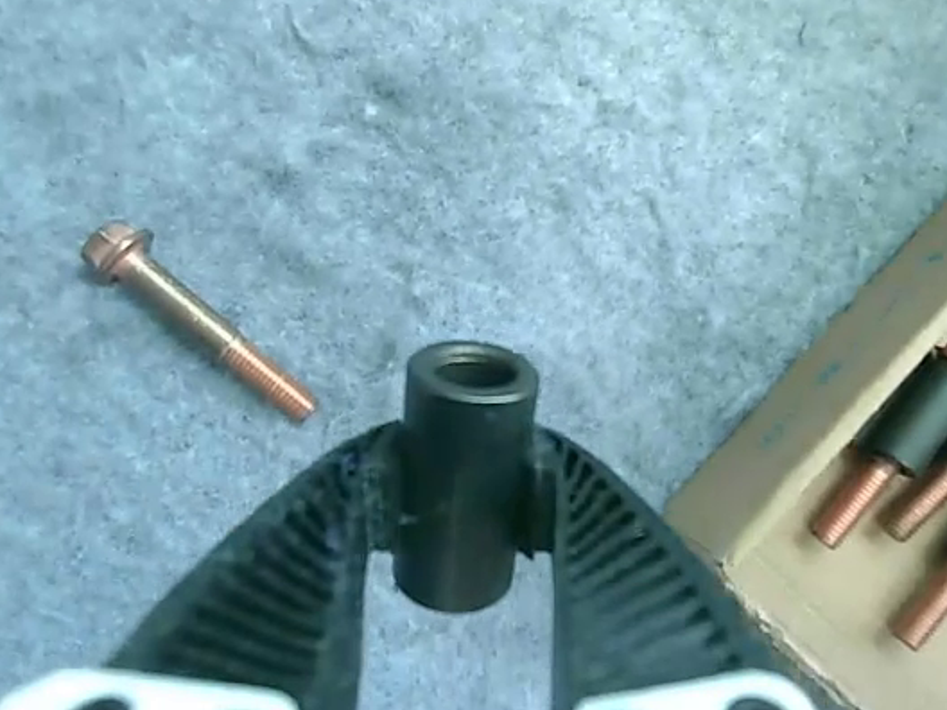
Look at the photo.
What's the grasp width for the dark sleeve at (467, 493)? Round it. I'd estimate 0.02m.
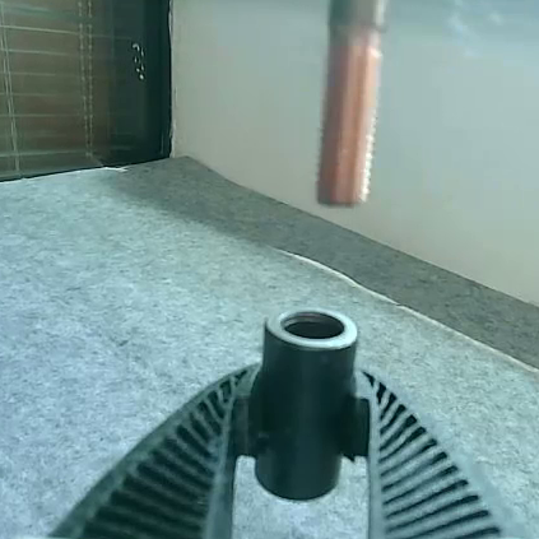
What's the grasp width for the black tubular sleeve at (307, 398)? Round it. I'd estimate 0.02m.
